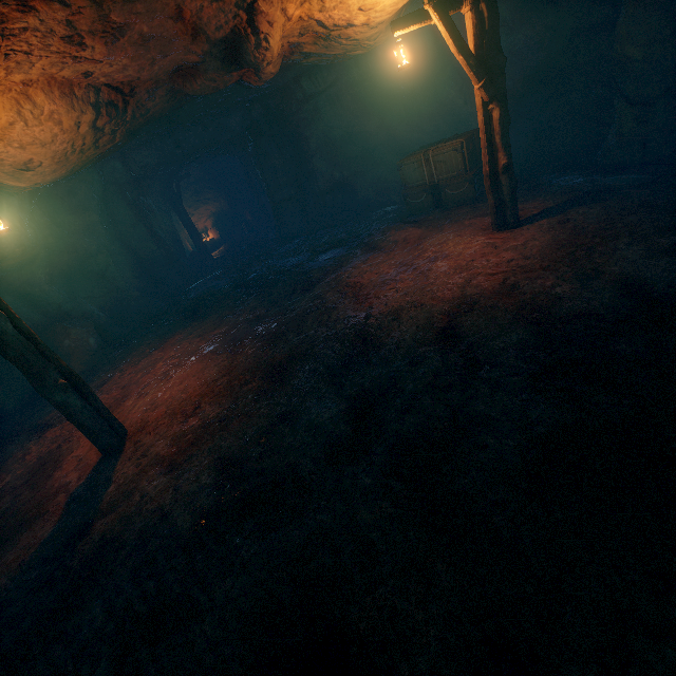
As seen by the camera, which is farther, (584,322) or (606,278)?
(606,278)

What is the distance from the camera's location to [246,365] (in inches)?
250

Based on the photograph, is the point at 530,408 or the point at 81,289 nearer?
the point at 530,408

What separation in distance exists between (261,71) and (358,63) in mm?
5752

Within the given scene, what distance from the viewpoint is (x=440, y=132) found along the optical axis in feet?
43.5

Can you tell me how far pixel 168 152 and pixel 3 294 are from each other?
718cm

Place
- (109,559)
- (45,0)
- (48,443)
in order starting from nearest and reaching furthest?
(109,559) → (45,0) → (48,443)

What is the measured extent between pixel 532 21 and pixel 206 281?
43.3 feet

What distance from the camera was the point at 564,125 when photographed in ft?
33.8

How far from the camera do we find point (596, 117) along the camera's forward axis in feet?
31.7

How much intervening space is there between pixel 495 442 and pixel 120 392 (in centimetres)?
771

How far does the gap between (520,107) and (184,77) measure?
10158 mm

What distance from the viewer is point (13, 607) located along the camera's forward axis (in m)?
3.62

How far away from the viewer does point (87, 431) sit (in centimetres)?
530

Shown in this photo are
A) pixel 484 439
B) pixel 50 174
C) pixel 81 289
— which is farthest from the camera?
pixel 81 289

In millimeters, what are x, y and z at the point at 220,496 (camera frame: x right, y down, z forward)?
(-1365, 1843, 3918)

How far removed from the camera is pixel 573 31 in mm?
8859

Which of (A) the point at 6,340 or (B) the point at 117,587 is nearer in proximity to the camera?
(B) the point at 117,587

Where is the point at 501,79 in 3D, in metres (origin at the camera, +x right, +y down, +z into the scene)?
(2.93, -4.64, 6.08)

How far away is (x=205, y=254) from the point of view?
18672 mm

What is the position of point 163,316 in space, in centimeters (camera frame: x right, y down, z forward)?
(-621, -77, 1200)

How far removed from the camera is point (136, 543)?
3703 millimetres

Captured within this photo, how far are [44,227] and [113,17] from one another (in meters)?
8.07
